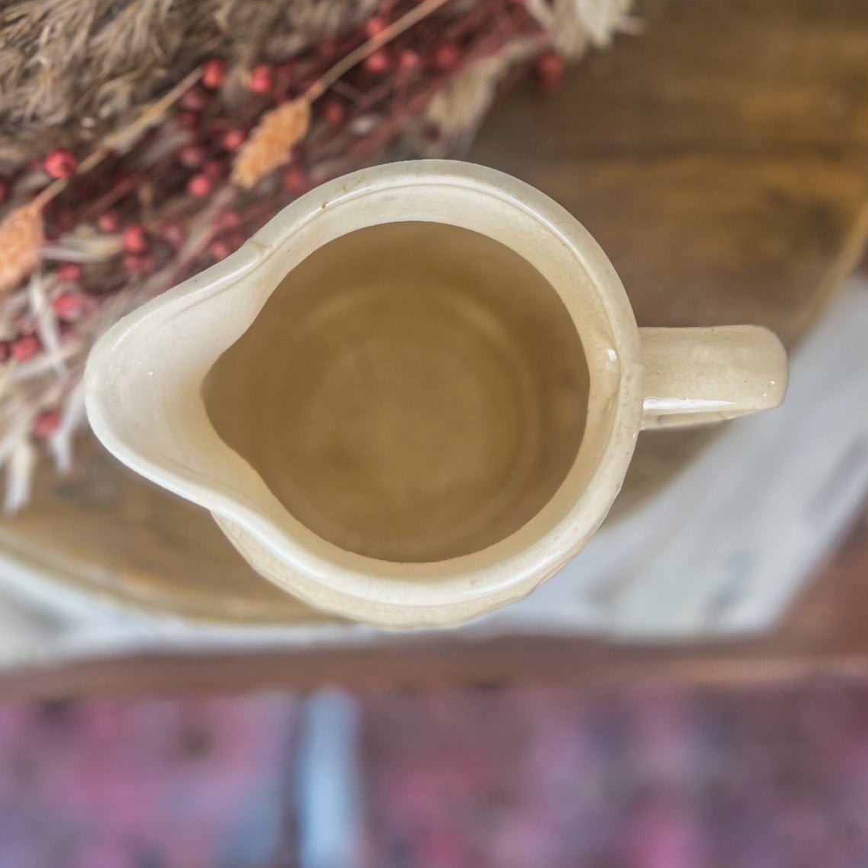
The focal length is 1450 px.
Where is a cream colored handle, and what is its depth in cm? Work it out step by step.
Position in the image: (711, 374)
Edges: (645, 384), (785, 363)
Size in pixels = √((785 - 645)² + (384 - 363)²) = 142 px
Real size ≈ 3.3 cm
Depth = focal length · real size / size in pixels = 1450 · 3.3 / 142 = 33.7 cm
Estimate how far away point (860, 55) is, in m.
0.486
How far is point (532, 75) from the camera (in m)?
0.475
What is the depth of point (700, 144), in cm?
48.2
